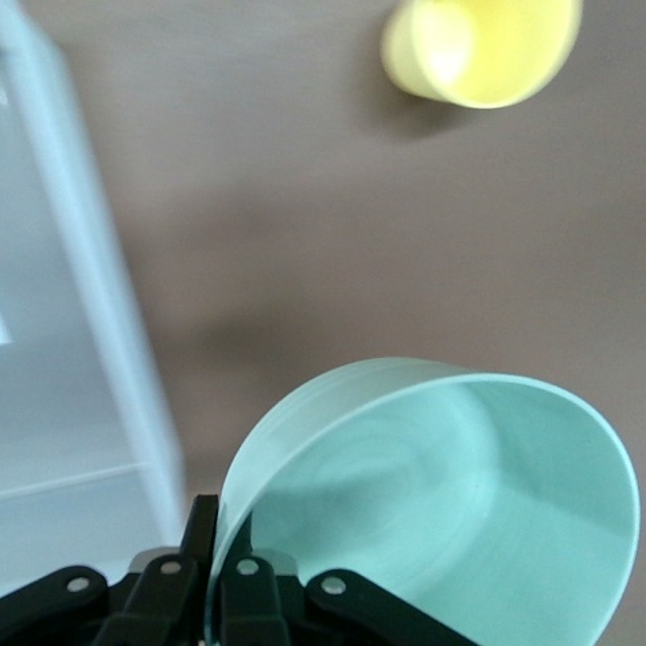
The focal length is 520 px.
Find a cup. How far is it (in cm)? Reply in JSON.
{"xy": [475, 491], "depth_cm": 18.8}
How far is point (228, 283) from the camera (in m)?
0.355
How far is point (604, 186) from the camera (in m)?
0.354
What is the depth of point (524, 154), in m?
0.339
